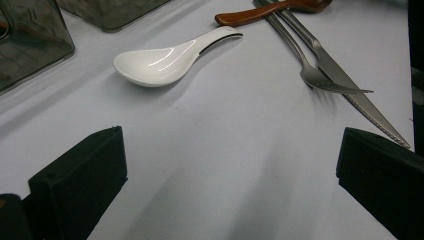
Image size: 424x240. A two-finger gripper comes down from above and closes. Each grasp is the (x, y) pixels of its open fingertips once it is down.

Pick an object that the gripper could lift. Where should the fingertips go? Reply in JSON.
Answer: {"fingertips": [[156, 45], [205, 90]]}

